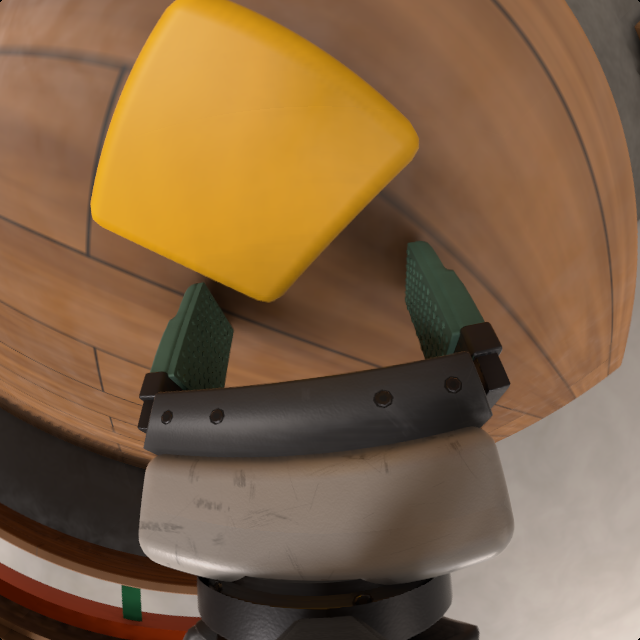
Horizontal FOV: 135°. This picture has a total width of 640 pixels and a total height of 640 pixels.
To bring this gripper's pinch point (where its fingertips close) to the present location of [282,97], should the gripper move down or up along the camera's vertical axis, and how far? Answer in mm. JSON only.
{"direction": "up", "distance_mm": 22}

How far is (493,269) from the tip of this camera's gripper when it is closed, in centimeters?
10.7

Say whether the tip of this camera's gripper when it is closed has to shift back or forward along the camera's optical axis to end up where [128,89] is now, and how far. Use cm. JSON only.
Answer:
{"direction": "back", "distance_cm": 10.3}

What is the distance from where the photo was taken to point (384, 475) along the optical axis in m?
0.05

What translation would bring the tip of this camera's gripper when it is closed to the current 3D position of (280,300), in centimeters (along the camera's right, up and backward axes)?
(-1.6, -0.4, -1.4)

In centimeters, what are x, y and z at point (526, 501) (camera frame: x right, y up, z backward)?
(137.4, -120.8, -114.7)

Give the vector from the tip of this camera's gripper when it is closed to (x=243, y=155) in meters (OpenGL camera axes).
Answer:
(-0.008, 0.015, 0.089)

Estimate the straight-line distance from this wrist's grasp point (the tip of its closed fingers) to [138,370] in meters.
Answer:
0.17

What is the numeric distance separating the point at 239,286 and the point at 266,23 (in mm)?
58

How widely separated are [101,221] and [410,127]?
2.71 inches

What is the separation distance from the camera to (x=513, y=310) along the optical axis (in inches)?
6.41

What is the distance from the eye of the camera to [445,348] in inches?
3.35

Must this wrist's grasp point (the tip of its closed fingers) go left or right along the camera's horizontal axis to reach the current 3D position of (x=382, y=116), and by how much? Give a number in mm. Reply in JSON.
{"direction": "right", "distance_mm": 16}

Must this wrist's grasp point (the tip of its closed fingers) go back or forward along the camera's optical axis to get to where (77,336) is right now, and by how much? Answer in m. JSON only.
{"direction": "forward", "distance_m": 0.026}

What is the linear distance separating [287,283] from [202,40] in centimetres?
5.6

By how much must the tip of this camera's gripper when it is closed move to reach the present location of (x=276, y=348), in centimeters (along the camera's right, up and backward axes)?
(-2.3, -3.3, -4.6)

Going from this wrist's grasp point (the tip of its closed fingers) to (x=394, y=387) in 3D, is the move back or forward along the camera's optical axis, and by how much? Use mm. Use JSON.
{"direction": "back", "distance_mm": 68}

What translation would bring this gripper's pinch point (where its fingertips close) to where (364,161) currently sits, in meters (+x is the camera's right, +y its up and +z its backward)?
(0.013, 0.015, 0.087)

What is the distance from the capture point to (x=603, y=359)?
27.5cm

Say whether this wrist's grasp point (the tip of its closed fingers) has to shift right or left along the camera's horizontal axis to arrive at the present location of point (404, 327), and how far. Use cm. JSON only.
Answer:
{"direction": "right", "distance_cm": 5.9}
